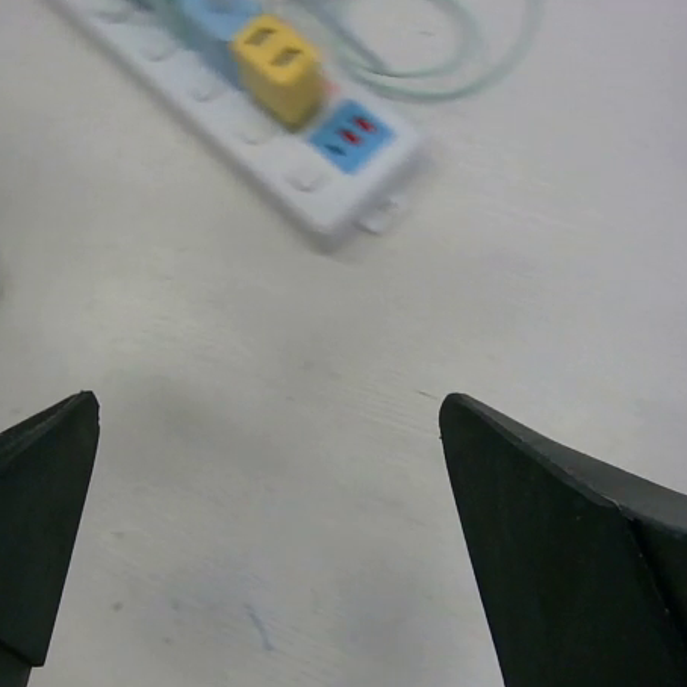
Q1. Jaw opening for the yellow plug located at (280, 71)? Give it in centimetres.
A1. 5.3 centimetres

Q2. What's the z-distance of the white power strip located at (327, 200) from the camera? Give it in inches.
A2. 12.1 inches

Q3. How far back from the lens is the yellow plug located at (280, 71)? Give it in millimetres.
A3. 279 millimetres

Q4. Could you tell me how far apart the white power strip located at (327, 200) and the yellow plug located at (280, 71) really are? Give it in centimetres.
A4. 6.6 centimetres

